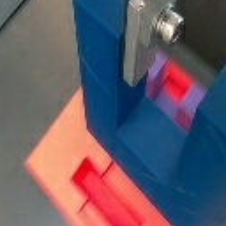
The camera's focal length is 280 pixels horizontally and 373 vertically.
Okay, the red board located at (73, 154) versus point (209, 194): which one's closer to the camera?
point (209, 194)
Out of point (154, 117) and point (96, 172), which one is the farther away?
point (96, 172)
Work out how far point (68, 210) is from the camera's viewpoint.
0.372 m
Point (43, 18) and point (59, 170): which is further from the camera?
point (43, 18)
How far does point (154, 117) sit from the red board located at (73, 154)?
0.237 m
